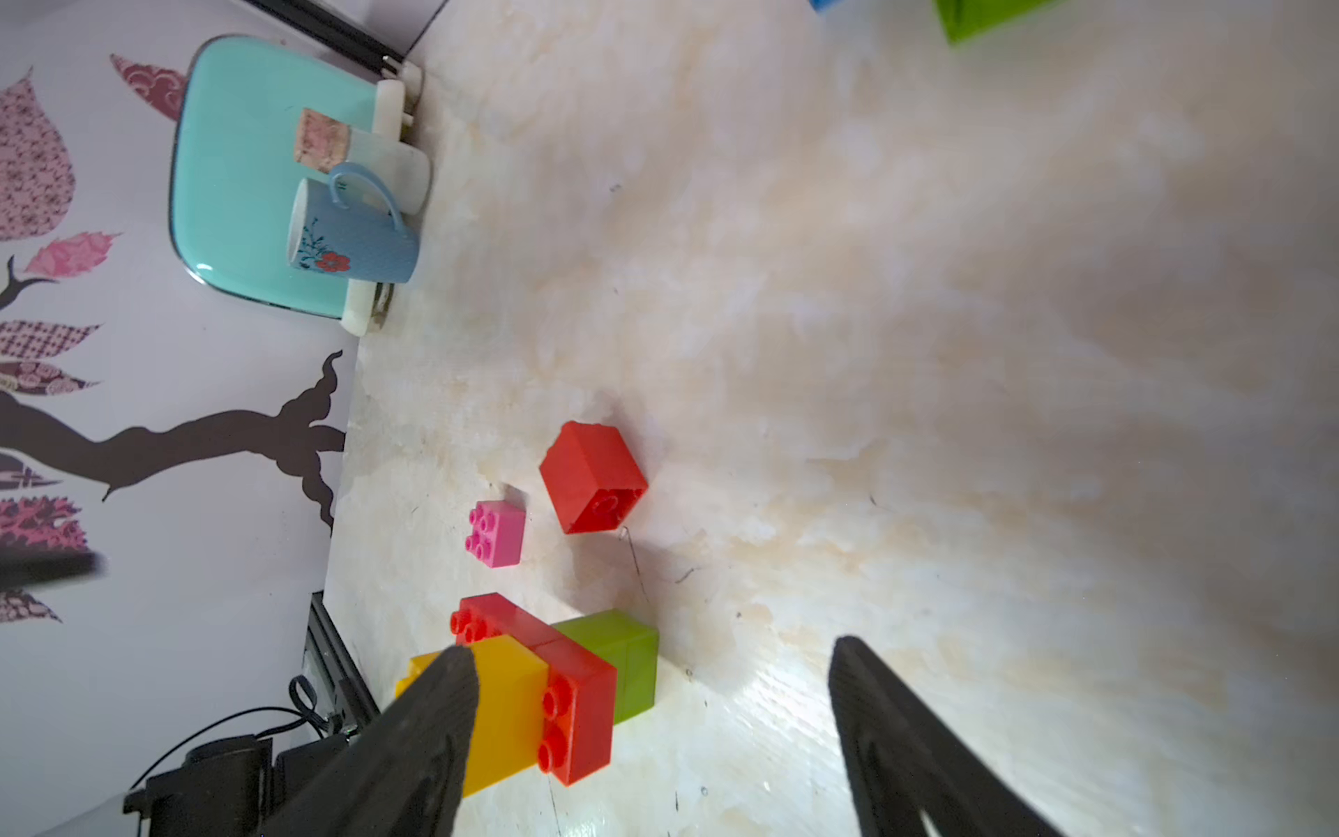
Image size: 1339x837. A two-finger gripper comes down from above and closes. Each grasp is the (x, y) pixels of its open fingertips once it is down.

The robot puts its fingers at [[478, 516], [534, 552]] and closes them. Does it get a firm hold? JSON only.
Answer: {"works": true}

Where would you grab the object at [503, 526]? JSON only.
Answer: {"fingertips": [[502, 573], [512, 496]]}

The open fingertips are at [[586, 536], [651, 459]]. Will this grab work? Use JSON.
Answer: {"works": true}

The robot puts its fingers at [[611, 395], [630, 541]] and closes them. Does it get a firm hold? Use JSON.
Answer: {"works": true}

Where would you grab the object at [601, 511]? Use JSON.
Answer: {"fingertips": [[582, 413], [633, 552]]}

